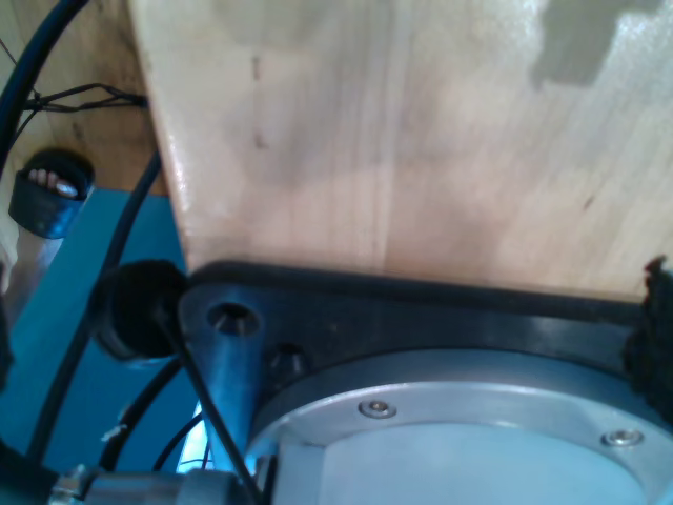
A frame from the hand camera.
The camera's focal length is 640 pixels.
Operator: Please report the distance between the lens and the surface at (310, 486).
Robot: The camera is 14.7 centimetres from the surface at (310, 486).
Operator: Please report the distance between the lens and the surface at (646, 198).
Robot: The camera is 11.5 centimetres from the surface at (646, 198).
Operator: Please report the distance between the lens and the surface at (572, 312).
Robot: The camera is 13.3 centimetres from the surface at (572, 312).
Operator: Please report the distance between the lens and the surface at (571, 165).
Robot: The camera is 11.2 centimetres from the surface at (571, 165).
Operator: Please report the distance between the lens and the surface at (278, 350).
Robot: The camera is 15.4 centimetres from the surface at (278, 350).
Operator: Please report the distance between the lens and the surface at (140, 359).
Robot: The camera is 15.5 centimetres from the surface at (140, 359).
